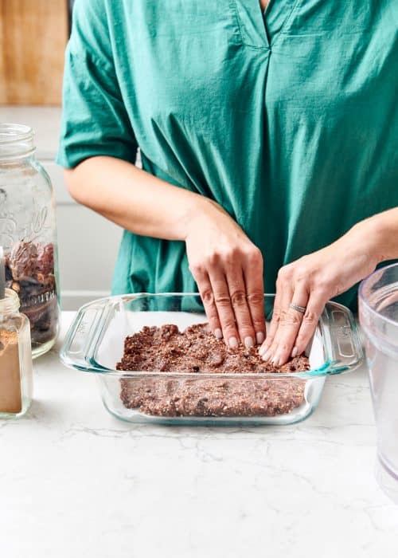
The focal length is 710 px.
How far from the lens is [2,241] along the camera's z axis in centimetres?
94

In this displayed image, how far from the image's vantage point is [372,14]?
1039 millimetres

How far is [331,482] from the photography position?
75 cm

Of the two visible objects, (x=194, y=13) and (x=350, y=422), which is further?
(x=194, y=13)

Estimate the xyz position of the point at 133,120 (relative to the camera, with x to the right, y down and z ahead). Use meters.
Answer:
(-0.11, -0.26, 1.17)

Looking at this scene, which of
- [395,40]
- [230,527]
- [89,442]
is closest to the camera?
[230,527]

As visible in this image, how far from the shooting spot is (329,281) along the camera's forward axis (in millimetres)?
940

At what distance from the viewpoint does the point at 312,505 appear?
716 mm

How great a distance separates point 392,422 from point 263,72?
1.90ft

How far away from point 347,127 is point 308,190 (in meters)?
0.11

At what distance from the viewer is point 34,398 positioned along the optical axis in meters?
0.92

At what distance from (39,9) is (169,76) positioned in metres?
1.41

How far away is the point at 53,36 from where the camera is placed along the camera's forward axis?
2.33m

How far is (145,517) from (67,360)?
23 centimetres

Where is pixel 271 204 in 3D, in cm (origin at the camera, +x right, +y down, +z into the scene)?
(12, -12, 116)

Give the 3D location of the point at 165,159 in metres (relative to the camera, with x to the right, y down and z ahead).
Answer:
(-0.06, -0.20, 1.16)

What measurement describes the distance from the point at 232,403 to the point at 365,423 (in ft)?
0.55

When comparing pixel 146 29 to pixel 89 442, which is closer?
pixel 89 442

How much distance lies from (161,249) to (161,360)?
349mm

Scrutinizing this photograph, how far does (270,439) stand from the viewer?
83 cm

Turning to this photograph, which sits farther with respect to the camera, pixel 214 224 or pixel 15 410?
pixel 214 224

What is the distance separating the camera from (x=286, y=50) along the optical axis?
1.06m

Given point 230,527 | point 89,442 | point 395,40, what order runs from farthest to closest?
point 395,40
point 89,442
point 230,527
